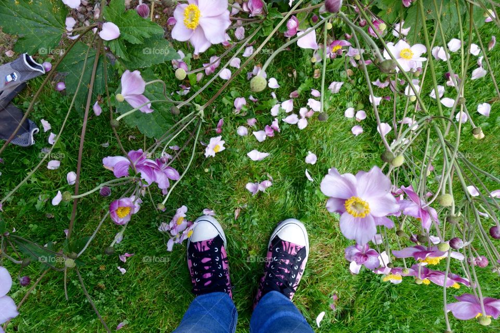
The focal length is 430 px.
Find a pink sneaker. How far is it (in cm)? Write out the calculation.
Position in the image: (285, 259)
Opposite edges: (253, 307), (297, 220)
Span in the image = √((297 - 253)² + (307 - 220)²) = 97 px
Real span ≈ 21.0 cm
Distance = focal length · real span / span in the image = 430 · 21.0 / 97 = 93.1 cm
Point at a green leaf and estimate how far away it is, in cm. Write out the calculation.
Position in the image: (76, 71)
Opposite edges: (78, 41), (83, 113)
Span in the image = √((83 - 78)² + (113 - 41)²) = 72 px
Real span ≈ 11.4 cm
Distance = focal length · real span / span in the image = 430 · 11.4 / 72 = 68.1 cm
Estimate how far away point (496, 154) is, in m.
0.950
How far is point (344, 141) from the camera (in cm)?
94.1
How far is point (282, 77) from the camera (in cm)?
92.0
